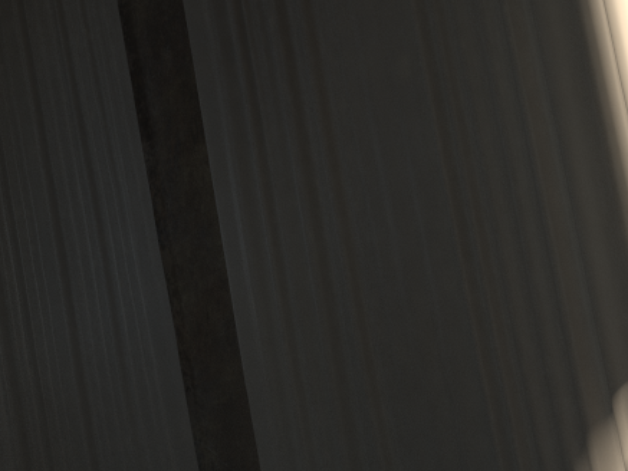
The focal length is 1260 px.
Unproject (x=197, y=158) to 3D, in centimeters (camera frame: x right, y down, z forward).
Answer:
(-100, -66, 1128)

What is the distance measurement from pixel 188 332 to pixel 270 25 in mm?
2868

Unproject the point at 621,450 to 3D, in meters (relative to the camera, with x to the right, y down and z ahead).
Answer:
(1.89, 1.32, 7.58)

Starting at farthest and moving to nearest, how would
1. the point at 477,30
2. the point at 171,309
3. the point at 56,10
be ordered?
1. the point at 56,10
2. the point at 171,309
3. the point at 477,30

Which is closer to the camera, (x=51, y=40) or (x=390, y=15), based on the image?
(x=390, y=15)

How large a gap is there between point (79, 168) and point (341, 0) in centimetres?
384

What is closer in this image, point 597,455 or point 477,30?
point 597,455

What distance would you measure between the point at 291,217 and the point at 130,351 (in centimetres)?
255

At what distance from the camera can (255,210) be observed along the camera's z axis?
1046 cm

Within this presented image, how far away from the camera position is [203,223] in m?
11.2

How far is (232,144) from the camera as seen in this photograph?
10595 millimetres

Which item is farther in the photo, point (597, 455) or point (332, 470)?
point (332, 470)

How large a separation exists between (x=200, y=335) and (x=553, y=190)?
420 cm

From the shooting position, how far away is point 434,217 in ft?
29.1

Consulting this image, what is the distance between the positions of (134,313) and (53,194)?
1.79 metres

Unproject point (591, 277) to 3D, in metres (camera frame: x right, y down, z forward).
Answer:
(1.73, 0.26, 7.78)

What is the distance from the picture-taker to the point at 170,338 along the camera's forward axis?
1134 centimetres

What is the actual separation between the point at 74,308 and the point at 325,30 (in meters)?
4.32

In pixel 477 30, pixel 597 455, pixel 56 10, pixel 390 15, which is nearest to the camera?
pixel 597 455

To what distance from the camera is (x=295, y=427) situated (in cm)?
1009

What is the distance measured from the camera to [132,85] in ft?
39.5

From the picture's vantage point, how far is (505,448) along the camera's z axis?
27.3 ft

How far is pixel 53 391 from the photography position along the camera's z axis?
1276cm
